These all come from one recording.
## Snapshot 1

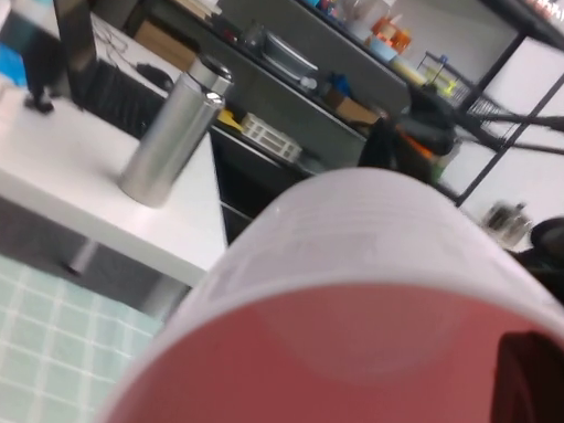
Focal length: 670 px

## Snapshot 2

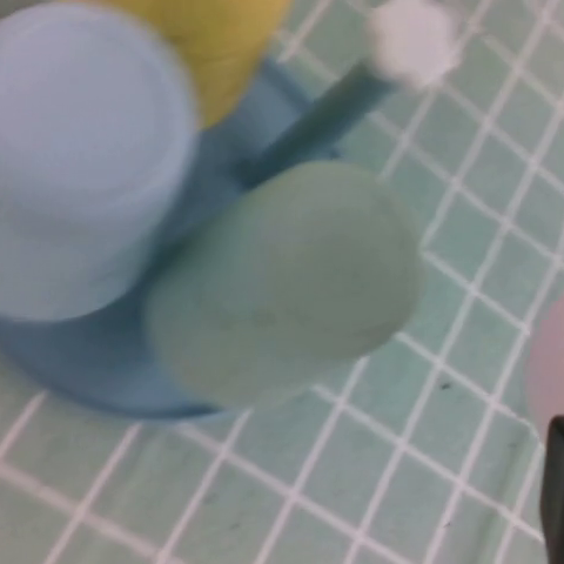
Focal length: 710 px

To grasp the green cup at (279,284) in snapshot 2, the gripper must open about 2.2in.
